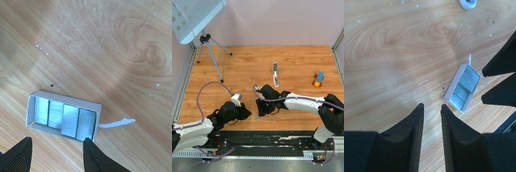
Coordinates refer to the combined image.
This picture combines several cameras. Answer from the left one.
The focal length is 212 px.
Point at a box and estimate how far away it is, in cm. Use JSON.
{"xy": [65, 99], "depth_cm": 16.4}
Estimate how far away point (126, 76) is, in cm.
14.5
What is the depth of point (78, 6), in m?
0.139
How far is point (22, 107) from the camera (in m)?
0.189
